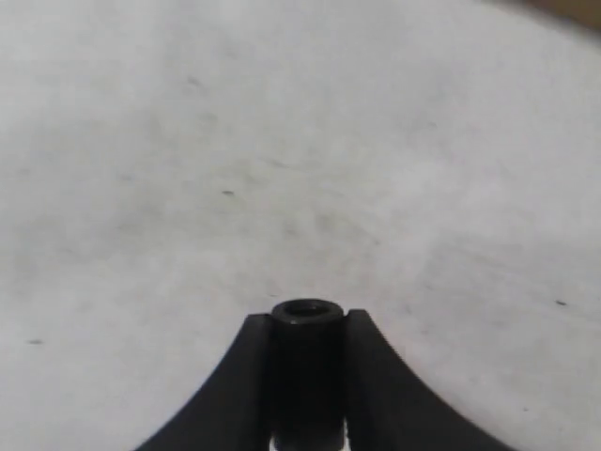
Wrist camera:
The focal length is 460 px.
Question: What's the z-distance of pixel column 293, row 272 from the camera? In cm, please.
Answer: 25.5 cm.

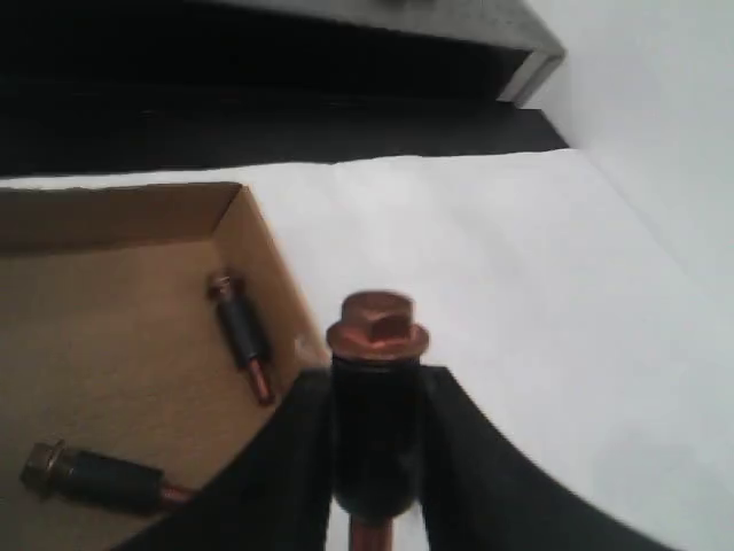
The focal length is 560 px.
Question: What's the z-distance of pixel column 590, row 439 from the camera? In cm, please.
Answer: 32.1 cm.

